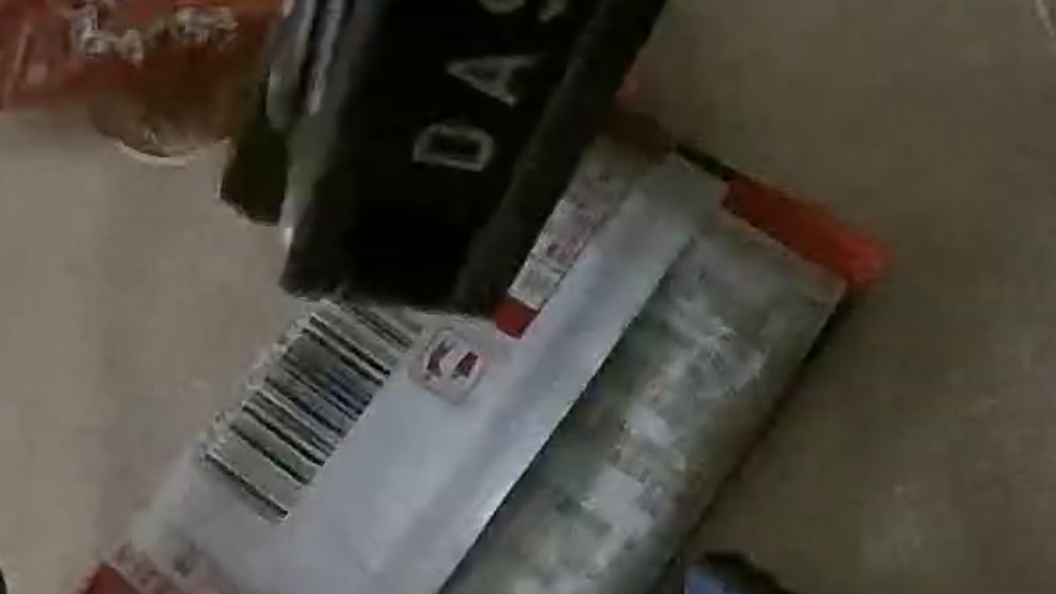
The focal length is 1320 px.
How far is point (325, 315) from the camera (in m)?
0.159
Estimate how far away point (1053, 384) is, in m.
0.150
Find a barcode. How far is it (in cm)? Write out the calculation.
Pixel: (322, 377)
Edges: (267, 358), (352, 428)
Size in the image = sqrt((352 - 267)^2 + (428 - 358)^2) = 110 px
Physical size ≈ 1.3 cm
Distance from the camera = focal length * physical size / size in the image = 1320 * 1.3 / 110 = 15.6 cm
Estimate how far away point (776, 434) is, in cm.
15.5
